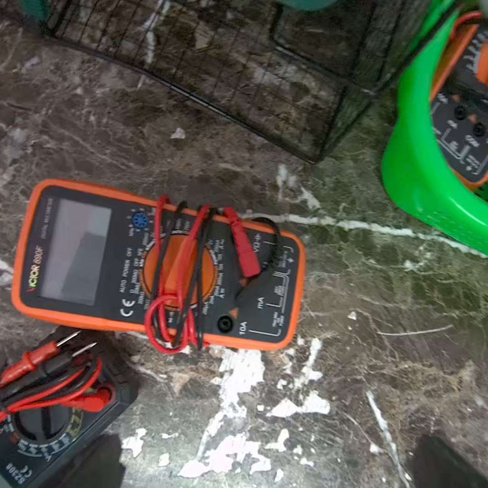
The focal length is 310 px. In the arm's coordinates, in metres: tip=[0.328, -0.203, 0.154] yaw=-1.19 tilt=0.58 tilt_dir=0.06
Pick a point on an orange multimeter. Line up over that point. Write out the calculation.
Orange multimeter: pixel (165, 272)
Going straight down, the gripper lands at: (228, 363)
Error right in the image ≈ -0.042 m
Error up in the image ≈ 0.060 m
Image right, in the arm's axes = (cos(yaw), sin(yaw)) = (cos(-1.19), sin(-1.19)) = (0.372, -0.928)
Image up, in the arm's axes = (-sin(yaw), cos(yaw)) = (0.928, 0.372)
Move = error right · image right + error up · image up = -0.042 · (0.372, -0.928) + 0.060 · (0.928, 0.372) = (0.040, 0.061) m
Target = tip + move = (0.328, -0.203) + (0.040, 0.061) = (0.368, -0.142) m
Distance to move = √(0.040² + 0.061²) = 0.073 m
Lined up to begin with (within 0.02 m)? 0.073 ≥ 0.02, so no
